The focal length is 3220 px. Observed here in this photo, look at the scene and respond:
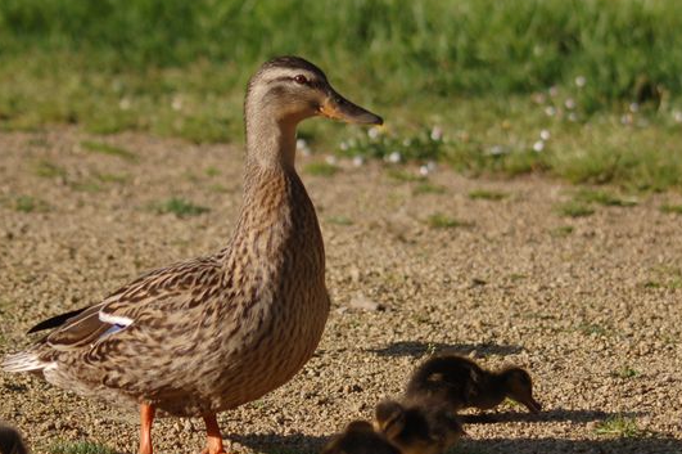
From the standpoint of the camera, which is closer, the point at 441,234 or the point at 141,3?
the point at 441,234

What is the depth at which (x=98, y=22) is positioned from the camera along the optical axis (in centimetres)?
2658

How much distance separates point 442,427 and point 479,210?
7863 millimetres

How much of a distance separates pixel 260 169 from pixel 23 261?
4.90 metres

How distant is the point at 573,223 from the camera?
19.2 m

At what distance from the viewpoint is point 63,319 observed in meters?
12.9

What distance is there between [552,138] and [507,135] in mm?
360

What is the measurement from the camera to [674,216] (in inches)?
763

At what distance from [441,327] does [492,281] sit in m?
1.43

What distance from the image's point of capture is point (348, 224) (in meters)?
19.0

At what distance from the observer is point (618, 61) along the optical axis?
23534 mm

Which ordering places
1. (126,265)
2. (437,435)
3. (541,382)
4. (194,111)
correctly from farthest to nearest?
(194,111) > (126,265) > (541,382) > (437,435)

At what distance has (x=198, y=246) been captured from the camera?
18216mm

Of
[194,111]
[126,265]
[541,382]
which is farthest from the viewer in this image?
[194,111]

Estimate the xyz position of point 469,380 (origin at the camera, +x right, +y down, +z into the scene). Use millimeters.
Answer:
(511, 608, 12787)

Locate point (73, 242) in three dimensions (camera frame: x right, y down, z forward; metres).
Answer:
(-1.49, 0.09, 18.00)

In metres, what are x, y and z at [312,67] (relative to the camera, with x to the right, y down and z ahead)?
(-0.11, -0.64, 12.96)

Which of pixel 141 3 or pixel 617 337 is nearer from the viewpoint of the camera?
pixel 617 337

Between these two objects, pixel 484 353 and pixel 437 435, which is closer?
pixel 437 435

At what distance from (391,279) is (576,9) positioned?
27.7ft

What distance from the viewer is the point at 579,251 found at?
59.2 ft

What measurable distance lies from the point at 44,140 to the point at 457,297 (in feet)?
20.9

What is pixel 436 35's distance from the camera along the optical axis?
2523 centimetres
